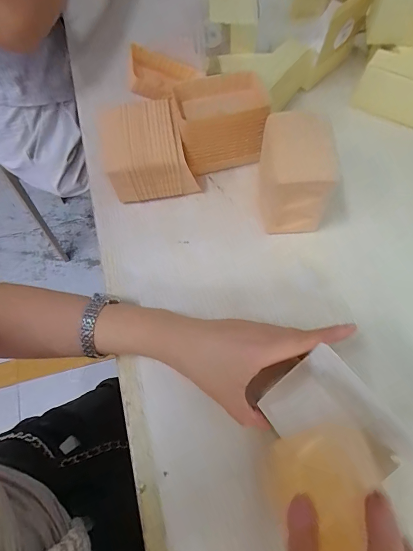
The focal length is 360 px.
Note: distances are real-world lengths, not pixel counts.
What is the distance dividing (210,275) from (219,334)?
9.3 centimetres

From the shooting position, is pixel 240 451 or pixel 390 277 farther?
pixel 390 277

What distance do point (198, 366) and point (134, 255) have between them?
0.16m

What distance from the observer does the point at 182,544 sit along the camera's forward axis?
29.1 centimetres

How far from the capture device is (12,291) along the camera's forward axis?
334 millimetres

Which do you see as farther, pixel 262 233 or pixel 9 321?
pixel 262 233

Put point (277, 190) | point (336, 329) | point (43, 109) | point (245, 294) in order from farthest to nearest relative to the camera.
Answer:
point (43, 109) > point (245, 294) > point (277, 190) > point (336, 329)

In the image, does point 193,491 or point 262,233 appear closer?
point 193,491

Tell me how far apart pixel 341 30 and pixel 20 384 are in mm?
1150

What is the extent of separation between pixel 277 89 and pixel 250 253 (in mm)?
207

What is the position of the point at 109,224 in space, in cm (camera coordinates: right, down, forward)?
(-11.4, -6.1, 42.1)

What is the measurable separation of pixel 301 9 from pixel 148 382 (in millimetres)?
508

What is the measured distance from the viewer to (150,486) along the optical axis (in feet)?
1.02

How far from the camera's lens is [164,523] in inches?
11.79

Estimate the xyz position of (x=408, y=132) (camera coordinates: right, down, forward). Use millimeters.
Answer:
(251, -178, 442)

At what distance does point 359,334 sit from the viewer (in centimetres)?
34.7

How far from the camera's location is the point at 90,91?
1.674 feet

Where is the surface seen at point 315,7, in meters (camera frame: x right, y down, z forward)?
(0.147, -0.359, 0.476)

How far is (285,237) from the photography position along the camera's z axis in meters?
0.40

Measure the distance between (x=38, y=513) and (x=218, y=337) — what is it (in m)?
0.21

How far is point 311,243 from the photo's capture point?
39.3 cm

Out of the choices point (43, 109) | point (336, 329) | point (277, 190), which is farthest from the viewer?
point (43, 109)

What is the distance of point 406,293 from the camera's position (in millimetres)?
386
